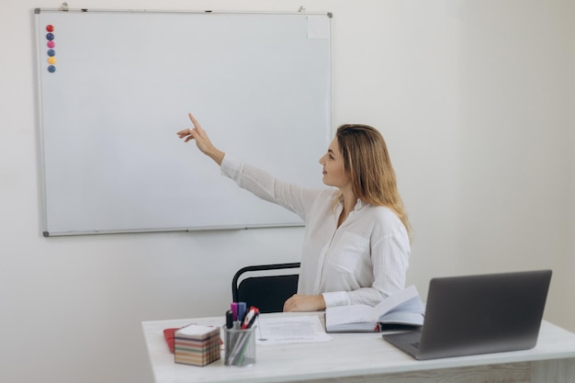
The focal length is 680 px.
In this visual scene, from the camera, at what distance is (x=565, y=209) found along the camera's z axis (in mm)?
3734

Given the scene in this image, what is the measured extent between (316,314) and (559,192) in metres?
2.07

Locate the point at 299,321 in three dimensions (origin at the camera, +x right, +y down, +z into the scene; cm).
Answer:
(4, 42, 216)

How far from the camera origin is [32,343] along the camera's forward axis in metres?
3.21

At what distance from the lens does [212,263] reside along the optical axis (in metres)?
3.36

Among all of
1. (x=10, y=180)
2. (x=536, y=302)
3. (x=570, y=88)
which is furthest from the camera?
(x=570, y=88)

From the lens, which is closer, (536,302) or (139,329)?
(536,302)

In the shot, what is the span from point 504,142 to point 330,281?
5.44 ft

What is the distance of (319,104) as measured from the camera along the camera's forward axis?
340 cm

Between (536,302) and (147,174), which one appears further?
(147,174)

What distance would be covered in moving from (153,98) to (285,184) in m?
0.86

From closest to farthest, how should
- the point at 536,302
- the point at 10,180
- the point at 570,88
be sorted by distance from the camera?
1. the point at 536,302
2. the point at 10,180
3. the point at 570,88

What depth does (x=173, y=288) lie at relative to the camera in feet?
10.9

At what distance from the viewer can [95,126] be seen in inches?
125

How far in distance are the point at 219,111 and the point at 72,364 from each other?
1409mm

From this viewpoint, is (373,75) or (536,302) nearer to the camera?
(536,302)

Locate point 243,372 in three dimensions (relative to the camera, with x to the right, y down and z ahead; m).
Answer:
(-0.11, 0.46, 1.72)

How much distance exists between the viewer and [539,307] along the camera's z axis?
6.25ft

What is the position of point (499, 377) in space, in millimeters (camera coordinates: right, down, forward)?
(630, 555, 2014)

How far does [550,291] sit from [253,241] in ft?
5.54

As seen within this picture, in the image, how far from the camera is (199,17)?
3.24 metres

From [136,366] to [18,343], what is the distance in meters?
0.56

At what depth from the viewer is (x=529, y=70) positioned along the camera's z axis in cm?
364
